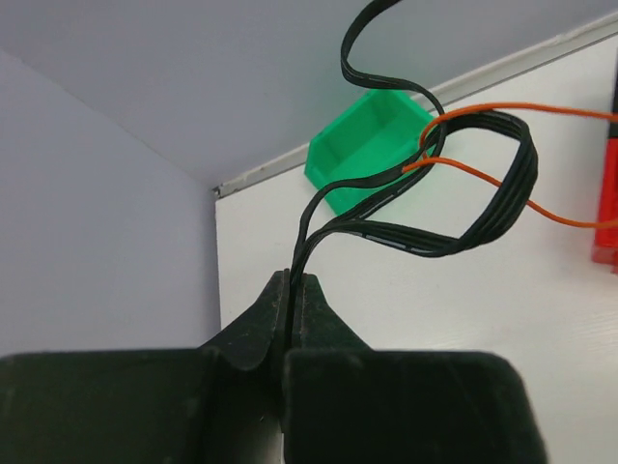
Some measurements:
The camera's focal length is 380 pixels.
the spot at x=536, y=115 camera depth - 20 inches
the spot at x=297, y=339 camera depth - 3 inches
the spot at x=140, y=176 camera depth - 23 inches
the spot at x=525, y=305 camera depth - 17 inches
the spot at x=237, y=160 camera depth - 27 inches
